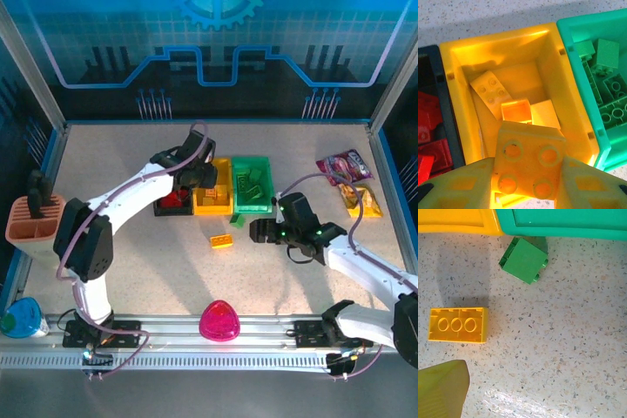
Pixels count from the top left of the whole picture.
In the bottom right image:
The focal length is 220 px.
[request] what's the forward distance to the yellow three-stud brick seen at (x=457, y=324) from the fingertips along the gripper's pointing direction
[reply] 9.8 cm in the pointing direction.
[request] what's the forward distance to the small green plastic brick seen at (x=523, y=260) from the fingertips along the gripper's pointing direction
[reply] 10.7 cm in the pointing direction.
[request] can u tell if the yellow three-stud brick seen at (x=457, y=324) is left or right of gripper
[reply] I'm going with left.
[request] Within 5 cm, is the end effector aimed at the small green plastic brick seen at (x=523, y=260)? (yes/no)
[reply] yes
